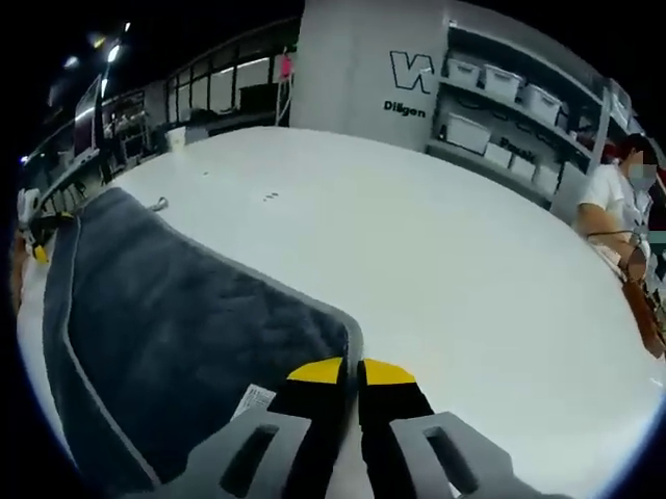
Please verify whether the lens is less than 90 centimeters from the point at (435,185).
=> Yes.
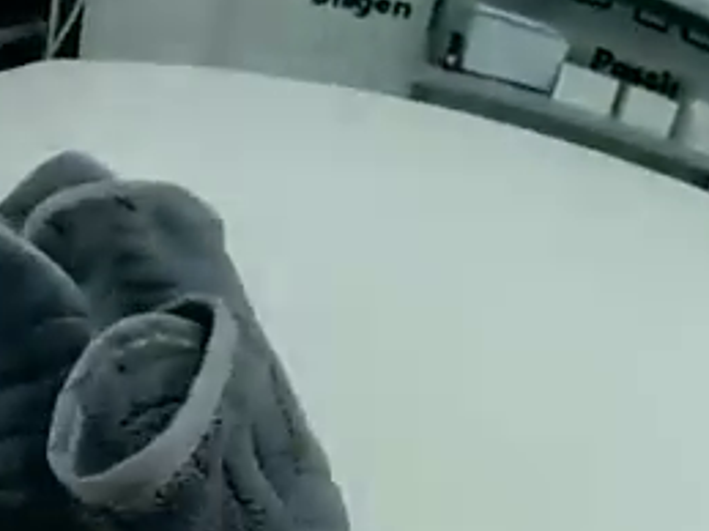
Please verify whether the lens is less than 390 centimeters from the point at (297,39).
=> Yes.
